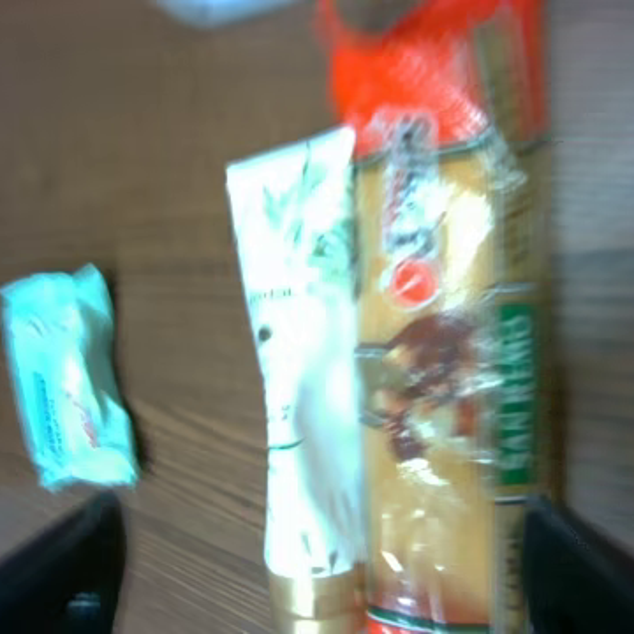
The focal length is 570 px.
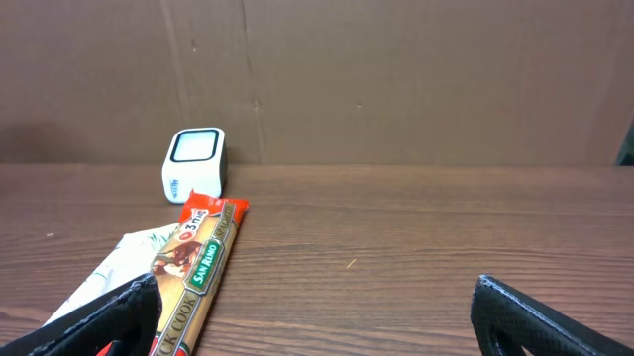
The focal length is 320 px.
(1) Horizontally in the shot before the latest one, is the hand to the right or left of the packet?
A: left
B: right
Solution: B
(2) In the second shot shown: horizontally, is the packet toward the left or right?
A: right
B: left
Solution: B
